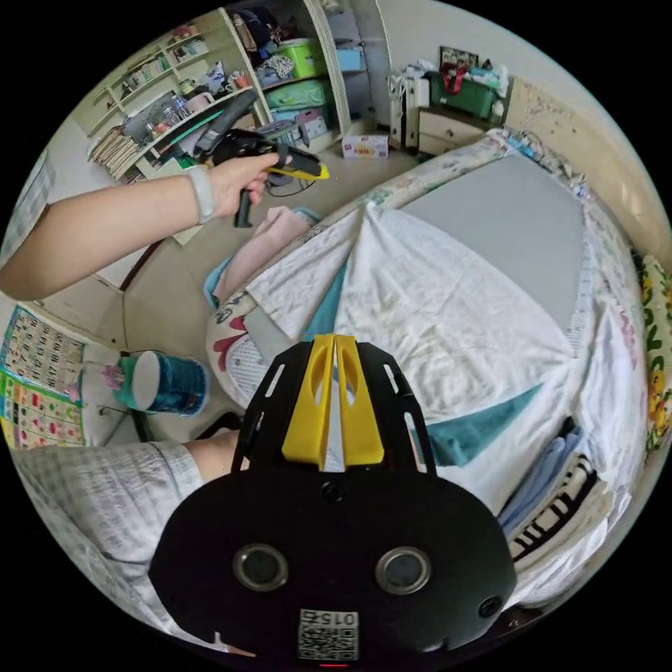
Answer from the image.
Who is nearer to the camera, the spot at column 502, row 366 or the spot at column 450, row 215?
spot at column 502, row 366
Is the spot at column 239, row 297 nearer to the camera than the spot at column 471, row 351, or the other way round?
spot at column 471, row 351
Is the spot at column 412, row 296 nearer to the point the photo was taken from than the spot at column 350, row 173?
Yes.
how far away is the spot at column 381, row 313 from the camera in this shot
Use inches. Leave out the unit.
11.3
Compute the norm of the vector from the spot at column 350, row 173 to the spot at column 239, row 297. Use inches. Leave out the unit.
54.7
